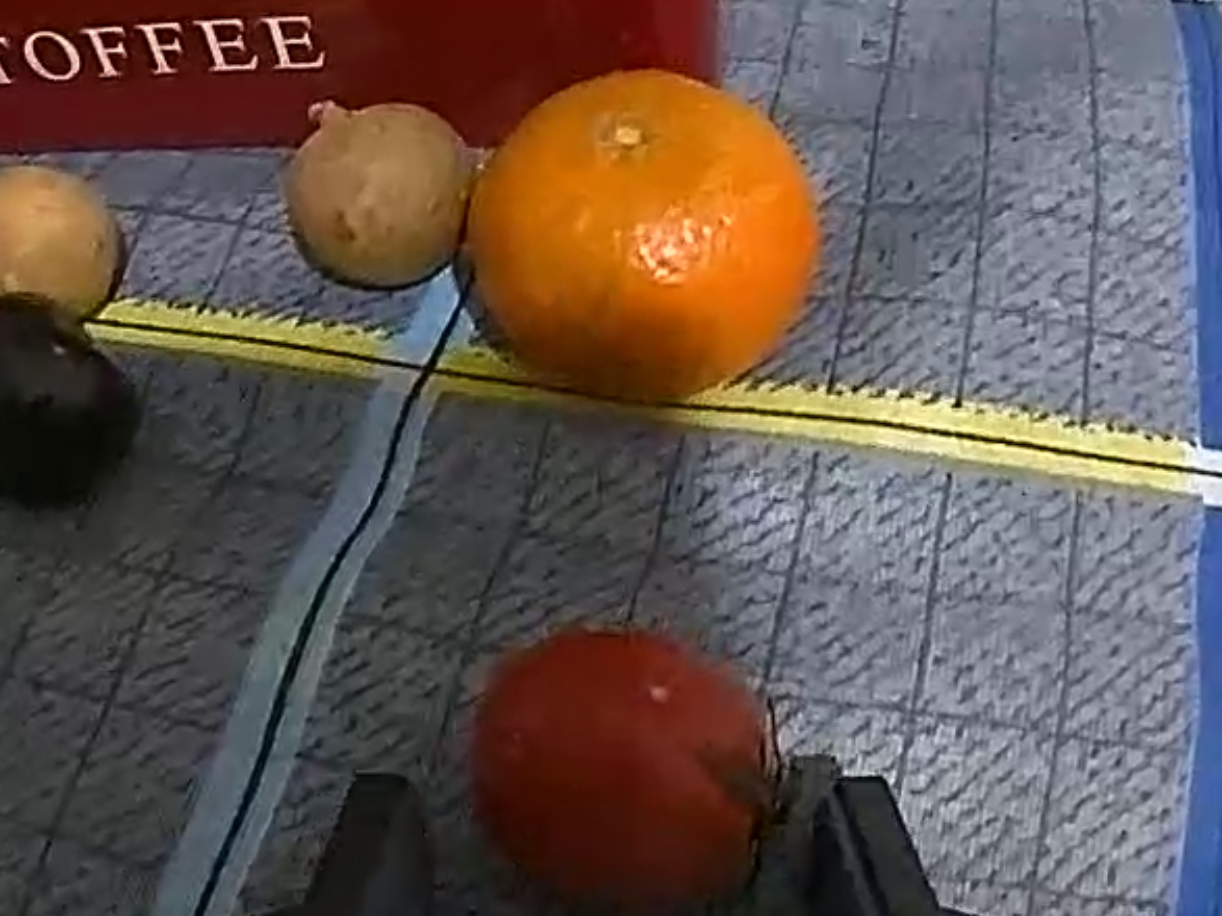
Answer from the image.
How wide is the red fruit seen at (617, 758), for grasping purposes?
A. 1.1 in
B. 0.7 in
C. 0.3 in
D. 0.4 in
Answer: A. 1.1 in
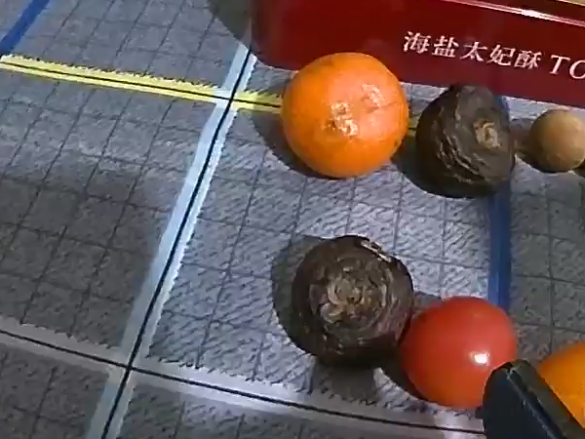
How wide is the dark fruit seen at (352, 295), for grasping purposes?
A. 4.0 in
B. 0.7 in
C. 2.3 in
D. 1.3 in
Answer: D. 1.3 in
